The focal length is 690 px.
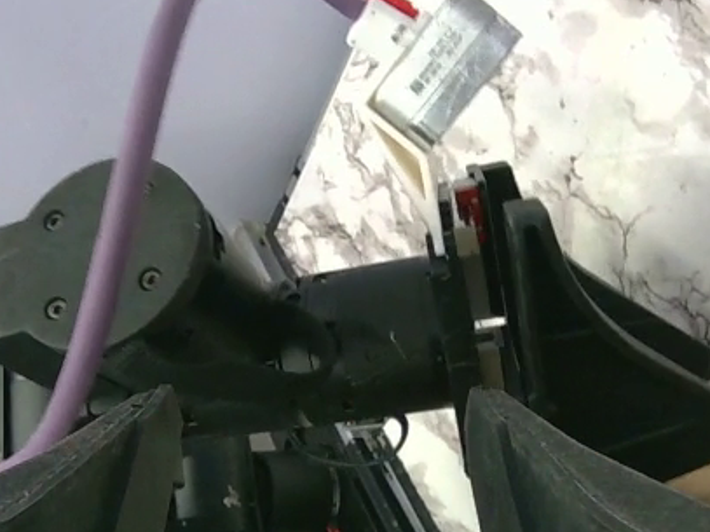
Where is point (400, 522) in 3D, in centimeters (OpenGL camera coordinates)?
(3.0, -16.9, -43.8)

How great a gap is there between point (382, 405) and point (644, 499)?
0.482 ft

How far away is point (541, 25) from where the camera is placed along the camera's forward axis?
39.6 cm

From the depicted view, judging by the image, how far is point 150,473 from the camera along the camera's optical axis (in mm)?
130

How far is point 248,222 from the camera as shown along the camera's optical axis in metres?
0.691

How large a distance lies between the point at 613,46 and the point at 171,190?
26.4 cm

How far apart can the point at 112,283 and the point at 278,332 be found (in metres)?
0.064

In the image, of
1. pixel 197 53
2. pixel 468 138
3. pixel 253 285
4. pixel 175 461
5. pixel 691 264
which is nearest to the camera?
pixel 175 461

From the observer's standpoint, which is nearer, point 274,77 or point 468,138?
point 468,138

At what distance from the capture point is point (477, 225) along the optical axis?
0.203 metres

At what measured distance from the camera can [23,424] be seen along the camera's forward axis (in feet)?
0.780

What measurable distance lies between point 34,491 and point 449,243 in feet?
0.444

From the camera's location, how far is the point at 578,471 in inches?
3.58

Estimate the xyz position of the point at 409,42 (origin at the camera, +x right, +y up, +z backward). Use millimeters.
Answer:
(15, 62, -197)

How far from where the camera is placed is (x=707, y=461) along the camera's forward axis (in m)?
0.198

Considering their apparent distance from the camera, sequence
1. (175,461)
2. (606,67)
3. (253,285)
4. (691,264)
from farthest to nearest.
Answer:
(606,67) → (691,264) → (253,285) → (175,461)

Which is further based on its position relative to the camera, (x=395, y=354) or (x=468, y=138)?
(x=468, y=138)

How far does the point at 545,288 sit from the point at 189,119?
47.8 centimetres

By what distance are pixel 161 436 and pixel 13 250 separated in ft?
0.267

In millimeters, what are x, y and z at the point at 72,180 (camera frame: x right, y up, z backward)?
(-79, 24, -191)

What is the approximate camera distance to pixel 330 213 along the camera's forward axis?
559mm

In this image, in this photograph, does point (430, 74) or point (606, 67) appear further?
point (606, 67)

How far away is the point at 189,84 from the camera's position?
0.581m
